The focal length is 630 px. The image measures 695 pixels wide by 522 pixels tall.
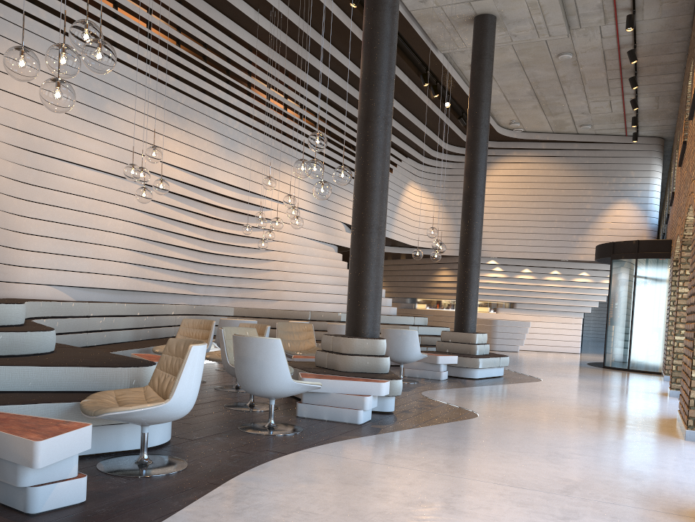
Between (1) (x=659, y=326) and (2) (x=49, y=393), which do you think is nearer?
(2) (x=49, y=393)

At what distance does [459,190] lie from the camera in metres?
18.9

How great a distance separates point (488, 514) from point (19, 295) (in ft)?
18.7

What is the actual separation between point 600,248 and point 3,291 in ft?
40.6

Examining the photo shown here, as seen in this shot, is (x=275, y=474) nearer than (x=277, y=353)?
Yes

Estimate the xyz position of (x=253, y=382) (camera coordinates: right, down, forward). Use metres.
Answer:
(-0.73, 0.93, 4.82)

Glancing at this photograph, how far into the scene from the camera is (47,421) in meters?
3.09

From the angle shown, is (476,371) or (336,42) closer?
(476,371)

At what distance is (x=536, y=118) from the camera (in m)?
16.9

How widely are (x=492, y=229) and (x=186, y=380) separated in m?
15.9

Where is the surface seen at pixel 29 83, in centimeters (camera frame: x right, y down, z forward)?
(-345, -192, 708)

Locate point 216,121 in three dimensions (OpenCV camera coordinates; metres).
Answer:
(-2.02, -2.13, 10.02)

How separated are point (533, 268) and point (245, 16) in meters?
11.9

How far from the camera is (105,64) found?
129 inches

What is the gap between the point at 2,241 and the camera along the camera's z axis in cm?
643

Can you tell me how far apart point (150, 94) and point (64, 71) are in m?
5.73

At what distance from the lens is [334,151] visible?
13883mm

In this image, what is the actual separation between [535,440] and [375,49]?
426 cm

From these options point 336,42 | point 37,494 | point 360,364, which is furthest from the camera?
point 336,42

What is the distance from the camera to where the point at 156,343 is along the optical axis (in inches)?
341

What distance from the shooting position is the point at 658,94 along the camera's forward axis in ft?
48.3

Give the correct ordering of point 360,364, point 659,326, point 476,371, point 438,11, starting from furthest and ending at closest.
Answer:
point 659,326, point 438,11, point 476,371, point 360,364

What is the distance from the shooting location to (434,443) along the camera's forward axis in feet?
15.8
